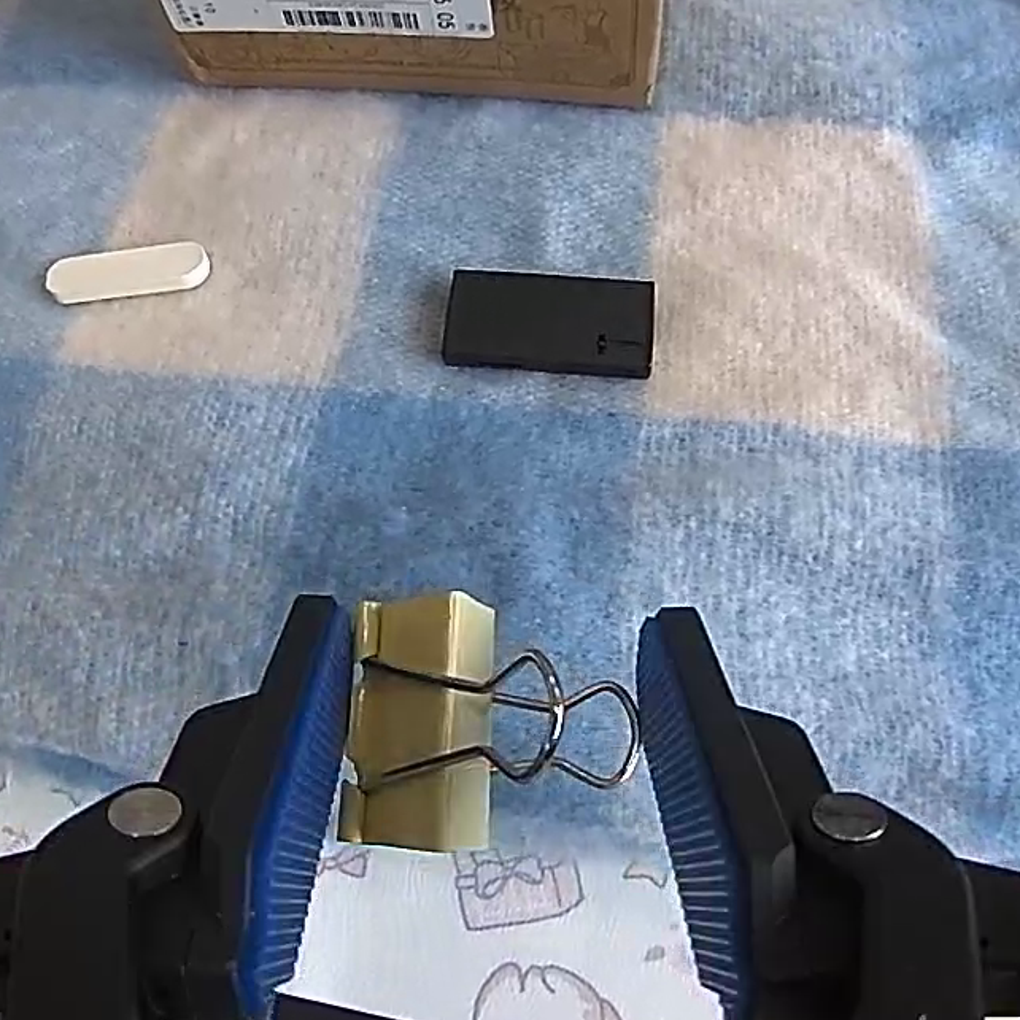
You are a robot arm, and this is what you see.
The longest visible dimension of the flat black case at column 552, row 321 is 68 mm.
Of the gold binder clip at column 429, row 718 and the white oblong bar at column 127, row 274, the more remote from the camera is the white oblong bar.
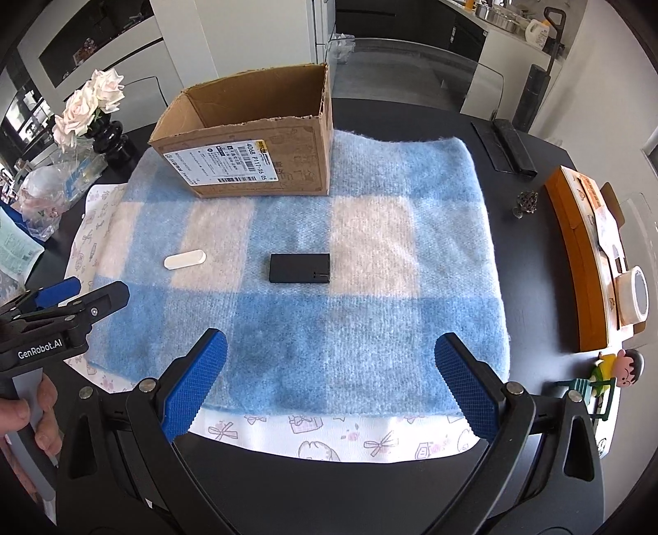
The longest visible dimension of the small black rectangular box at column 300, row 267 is 68 mm.
